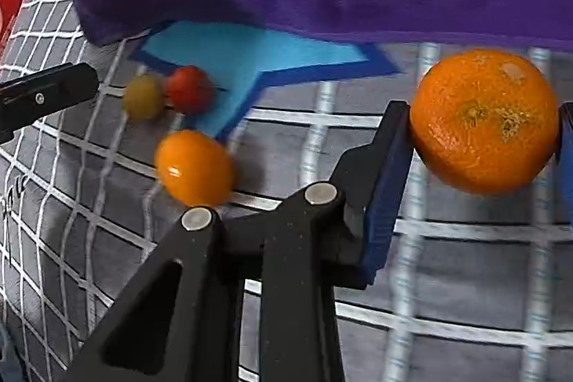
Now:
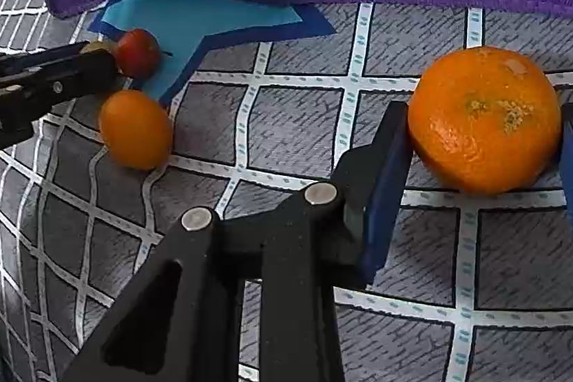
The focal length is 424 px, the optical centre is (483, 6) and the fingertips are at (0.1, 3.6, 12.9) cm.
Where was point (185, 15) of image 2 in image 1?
[238, 50]
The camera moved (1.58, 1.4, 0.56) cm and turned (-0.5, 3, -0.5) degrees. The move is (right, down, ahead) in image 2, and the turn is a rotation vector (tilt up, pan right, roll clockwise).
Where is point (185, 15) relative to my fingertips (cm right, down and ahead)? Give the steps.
In image 1: (238, 50)
Lens distortion: too large to triangulate
Depth by eye: about 16.9 cm
Right of the camera: about -14.5 cm
Down from the camera: about 0.4 cm
Offset = (right, down, depth) - fingertips = (-14.5, 0.4, 16.9) - (0.1, 3.6, 12.9) = (-14.6, -3.2, 4.0) cm
Would closing now pinch that exact spot? no
